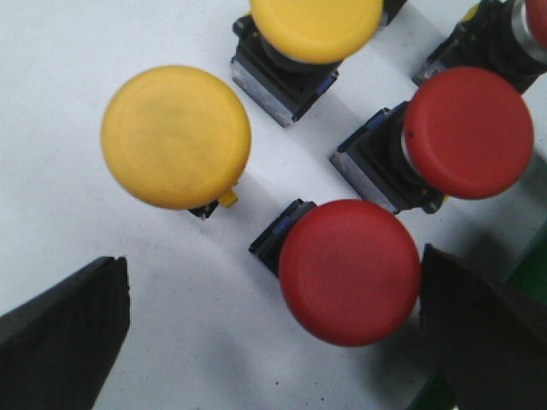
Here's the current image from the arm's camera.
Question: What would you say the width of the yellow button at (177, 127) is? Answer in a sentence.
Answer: The estimated width of the yellow button at (177, 127) is 3.7 centimeters.

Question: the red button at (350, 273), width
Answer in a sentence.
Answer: Edge to edge, the red button at (350, 273) spans 3.7 centimeters.

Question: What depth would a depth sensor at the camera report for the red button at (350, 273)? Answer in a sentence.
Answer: The red button at (350, 273) lies at roughly 10.8 centimeters from the camera.

